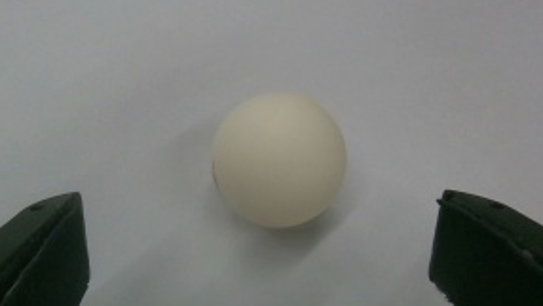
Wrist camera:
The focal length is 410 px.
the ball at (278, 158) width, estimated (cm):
3.8
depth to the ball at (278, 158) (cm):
10.9
